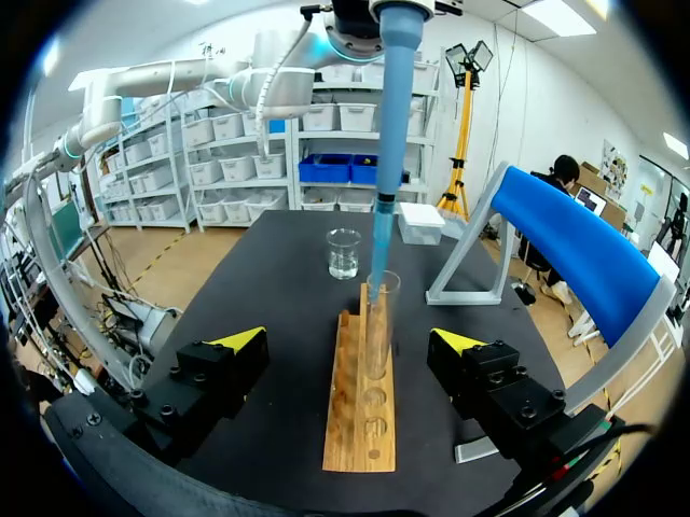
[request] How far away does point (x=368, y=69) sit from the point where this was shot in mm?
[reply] ~1338 millimeters
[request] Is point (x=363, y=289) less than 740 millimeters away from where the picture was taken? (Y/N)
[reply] Y
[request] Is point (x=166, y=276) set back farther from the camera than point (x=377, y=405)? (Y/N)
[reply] Y
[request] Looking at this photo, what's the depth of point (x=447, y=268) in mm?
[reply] ~363 millimeters
